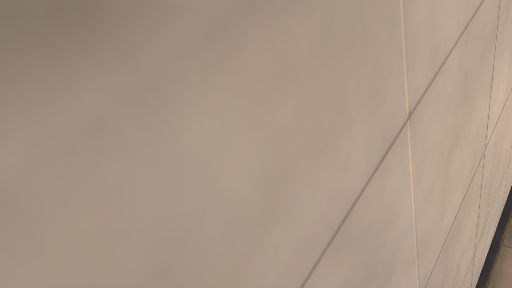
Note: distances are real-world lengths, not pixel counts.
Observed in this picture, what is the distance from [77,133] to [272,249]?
121mm

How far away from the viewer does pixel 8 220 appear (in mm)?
97

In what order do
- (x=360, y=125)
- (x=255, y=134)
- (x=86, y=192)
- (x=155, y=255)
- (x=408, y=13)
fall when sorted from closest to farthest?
(x=86, y=192) → (x=155, y=255) → (x=255, y=134) → (x=360, y=125) → (x=408, y=13)

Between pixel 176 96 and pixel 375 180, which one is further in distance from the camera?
pixel 375 180

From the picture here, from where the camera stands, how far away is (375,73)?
0.249m

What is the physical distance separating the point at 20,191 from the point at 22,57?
3.3 centimetres

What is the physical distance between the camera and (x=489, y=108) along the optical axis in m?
0.601

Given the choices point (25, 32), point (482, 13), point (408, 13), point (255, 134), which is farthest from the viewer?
point (482, 13)

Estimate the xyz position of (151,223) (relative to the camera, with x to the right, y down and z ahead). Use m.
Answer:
(-0.036, 0.027, 0.133)

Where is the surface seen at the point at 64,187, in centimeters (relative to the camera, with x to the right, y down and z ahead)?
(-5.3, 1.2, 10.7)

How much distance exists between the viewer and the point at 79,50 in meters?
0.102

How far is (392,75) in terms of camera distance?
27.1 centimetres

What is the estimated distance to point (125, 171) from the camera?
121mm

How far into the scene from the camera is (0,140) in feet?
0.303

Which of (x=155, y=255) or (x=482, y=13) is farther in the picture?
(x=482, y=13)

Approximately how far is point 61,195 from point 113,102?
0.097 ft

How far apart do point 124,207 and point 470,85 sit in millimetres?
464

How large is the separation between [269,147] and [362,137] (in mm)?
100

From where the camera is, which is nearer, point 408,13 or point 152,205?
point 152,205

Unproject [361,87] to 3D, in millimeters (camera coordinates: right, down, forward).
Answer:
(65, -35, 237)

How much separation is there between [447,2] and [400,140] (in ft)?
0.423

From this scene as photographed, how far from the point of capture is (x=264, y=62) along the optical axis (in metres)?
0.161

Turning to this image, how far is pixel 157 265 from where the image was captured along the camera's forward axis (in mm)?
139
